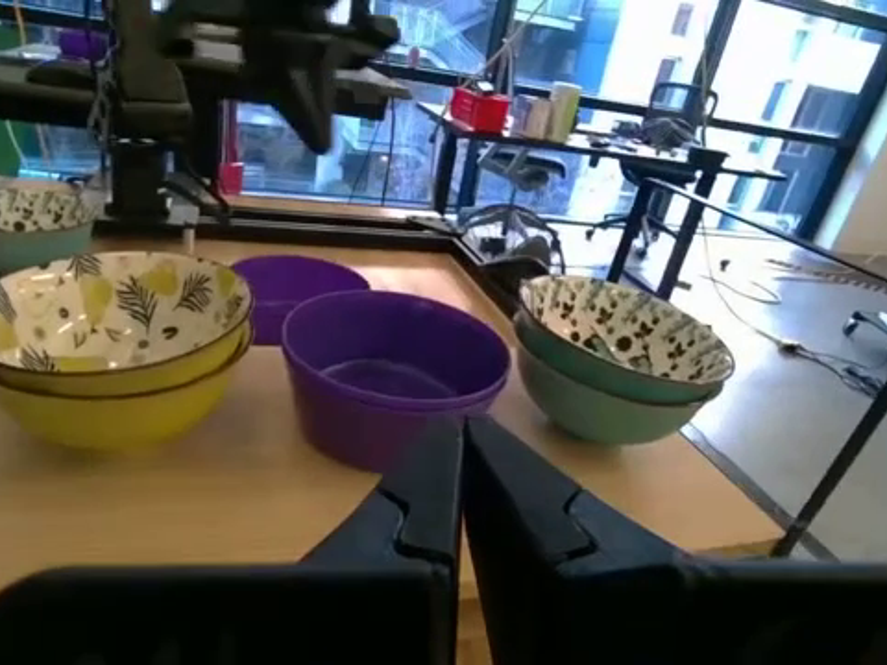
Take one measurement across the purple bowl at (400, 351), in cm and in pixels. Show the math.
Physical size ≈ 11.5 cm
Edge pixels: (287, 351), (509, 351)
Apparent size = 509 - 287 = 222 px
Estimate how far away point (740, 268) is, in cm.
364.2
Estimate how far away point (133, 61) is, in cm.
56.7
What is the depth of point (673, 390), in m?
0.29
